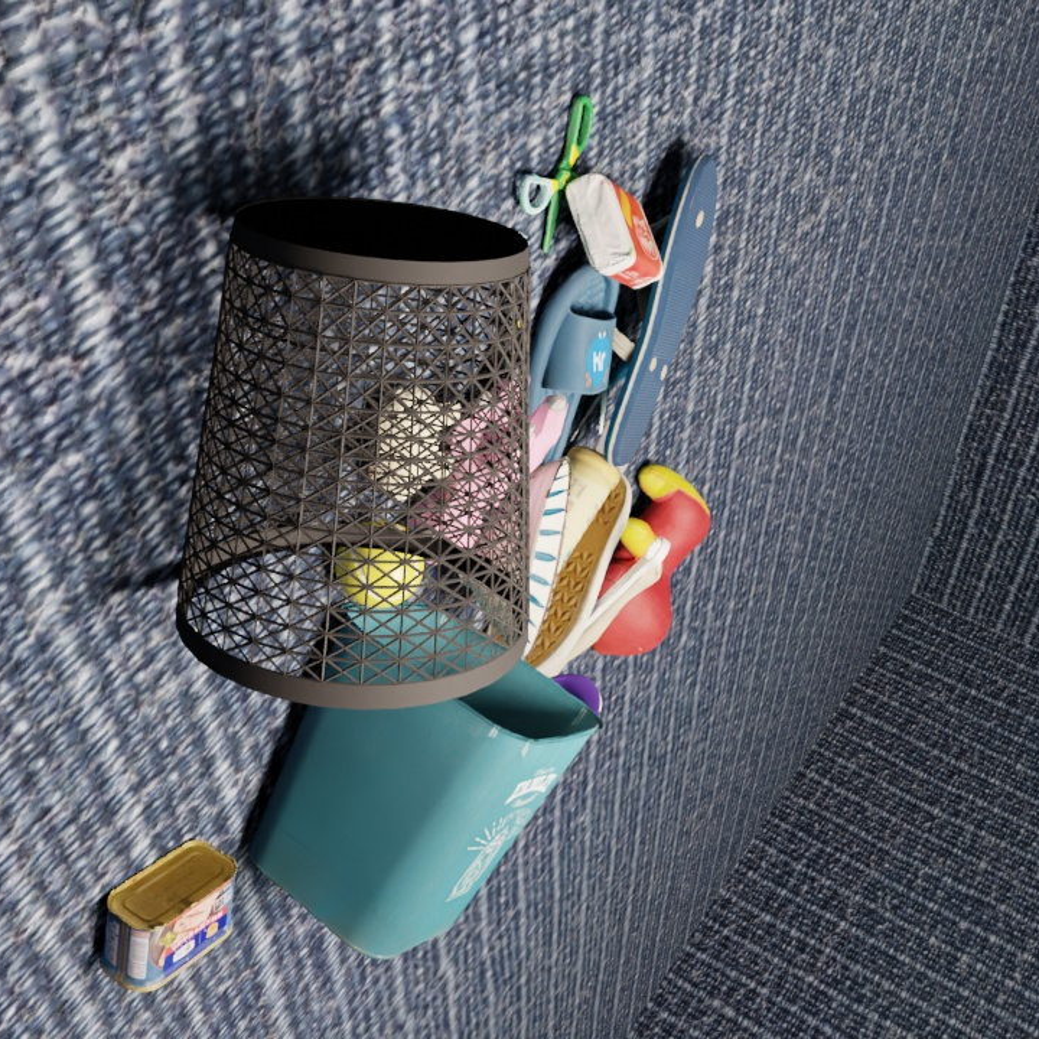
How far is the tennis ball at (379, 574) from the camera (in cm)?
98.3
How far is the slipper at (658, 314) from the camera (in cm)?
122.5
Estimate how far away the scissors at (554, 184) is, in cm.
102.9
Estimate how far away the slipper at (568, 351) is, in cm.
115.0
